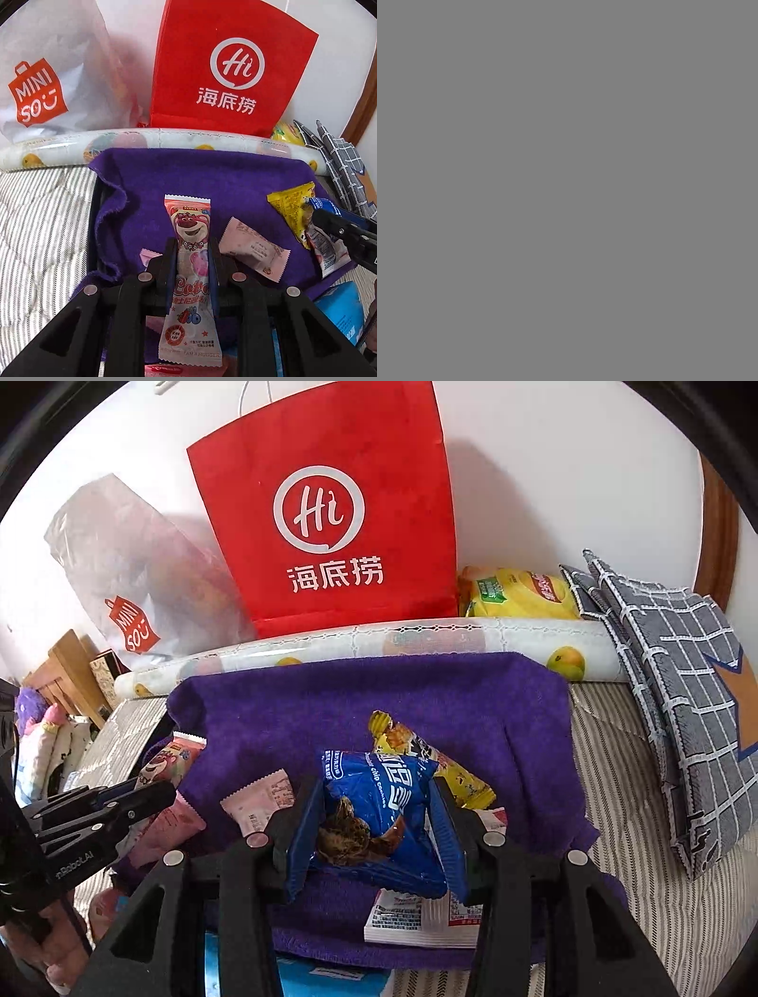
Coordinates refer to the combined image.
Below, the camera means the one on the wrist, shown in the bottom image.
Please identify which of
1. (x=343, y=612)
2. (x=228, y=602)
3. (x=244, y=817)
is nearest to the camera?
(x=244, y=817)

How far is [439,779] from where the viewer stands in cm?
11.3

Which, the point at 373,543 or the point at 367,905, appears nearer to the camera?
the point at 367,905

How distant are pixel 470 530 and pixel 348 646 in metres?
0.227

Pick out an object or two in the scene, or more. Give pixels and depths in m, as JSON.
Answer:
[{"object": "yellow packet", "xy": [463, 782], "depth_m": 0.156}, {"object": "white-labelled packet", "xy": [422, 916], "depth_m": 0.104}, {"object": "printed roll", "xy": [426, 642], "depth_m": 0.227}, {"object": "blue cookie packet", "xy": [375, 807], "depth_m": 0.107}, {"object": "red paper bag", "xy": [332, 513], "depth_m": 0.204}]

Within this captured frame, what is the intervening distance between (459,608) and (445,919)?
0.844 feet

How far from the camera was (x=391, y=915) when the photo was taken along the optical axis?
0.109 metres

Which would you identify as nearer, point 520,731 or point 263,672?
point 520,731

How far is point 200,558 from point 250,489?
0.138 metres

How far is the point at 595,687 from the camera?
220 millimetres

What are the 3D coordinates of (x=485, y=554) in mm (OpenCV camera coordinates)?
(142, -199, 316)

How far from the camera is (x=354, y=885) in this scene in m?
0.144

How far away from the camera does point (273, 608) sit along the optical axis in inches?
11.35

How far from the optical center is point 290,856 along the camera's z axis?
73 mm

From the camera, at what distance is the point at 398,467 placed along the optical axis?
163 mm

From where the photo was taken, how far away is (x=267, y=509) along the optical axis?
8.03 inches

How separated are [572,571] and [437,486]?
8.47 inches

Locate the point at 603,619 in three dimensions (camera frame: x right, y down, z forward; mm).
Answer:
(220, -88, 207)
